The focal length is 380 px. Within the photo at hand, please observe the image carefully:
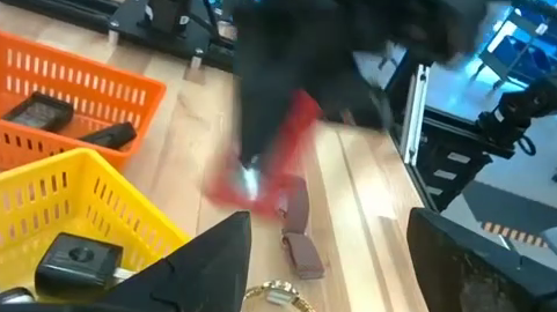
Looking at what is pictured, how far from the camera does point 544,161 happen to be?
3142 millimetres

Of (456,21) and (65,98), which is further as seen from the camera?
(65,98)

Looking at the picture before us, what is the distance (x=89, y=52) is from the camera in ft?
1.52

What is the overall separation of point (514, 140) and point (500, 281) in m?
0.70

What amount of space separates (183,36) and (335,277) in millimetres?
385

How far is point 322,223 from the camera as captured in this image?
14.72 inches

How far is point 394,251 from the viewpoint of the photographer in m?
0.38

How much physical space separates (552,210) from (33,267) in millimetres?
3052

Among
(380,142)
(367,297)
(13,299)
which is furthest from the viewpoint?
(380,142)

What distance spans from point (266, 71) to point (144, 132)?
158 mm

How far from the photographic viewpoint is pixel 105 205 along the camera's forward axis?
0.861 ft

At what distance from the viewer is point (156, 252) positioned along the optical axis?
24.6 cm

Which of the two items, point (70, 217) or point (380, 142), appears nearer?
point (70, 217)

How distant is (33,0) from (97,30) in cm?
7.8

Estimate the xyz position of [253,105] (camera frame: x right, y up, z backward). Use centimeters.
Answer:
(-1.2, 2.4, -17.8)

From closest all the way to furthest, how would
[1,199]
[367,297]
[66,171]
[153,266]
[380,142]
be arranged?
1. [153,266]
2. [1,199]
3. [66,171]
4. [367,297]
5. [380,142]

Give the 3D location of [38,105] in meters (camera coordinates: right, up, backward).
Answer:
(-0.209, 0.044, -0.338)

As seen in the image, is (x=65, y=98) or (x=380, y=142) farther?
(x=380, y=142)

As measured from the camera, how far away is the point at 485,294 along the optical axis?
68 millimetres

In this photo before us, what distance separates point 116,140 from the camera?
325 mm

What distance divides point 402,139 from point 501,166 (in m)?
2.64

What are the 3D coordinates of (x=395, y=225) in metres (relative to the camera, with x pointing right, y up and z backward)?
(0.131, -0.078, -0.411)

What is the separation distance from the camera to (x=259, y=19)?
18.0 centimetres
